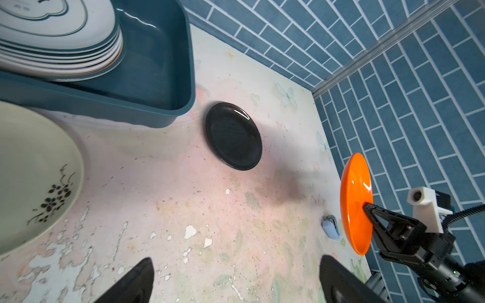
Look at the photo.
Q: Centring the dark teal plastic bin at pixel (145, 93) horizontally in the frame: does it need to travel right or left?
(1) right
(2) left
A: (1)
Q: Toward the steeply orange round plate at pixel (356, 186): must the black plate at pixel (231, 129) shift left or right in the frame?
(1) right
(2) left
A: (1)
Q: To get the dark teal plastic bin at pixel (145, 93) onto the steeply orange round plate at pixel (356, 186), is the required image direction down or up?
(1) up
(2) down
A: (2)
Q: quick one: in the image, would the black plate at pixel (231, 129) go down or up to get to the steeply orange round plate at pixel (356, 186)?
(1) up
(2) down
A: (2)
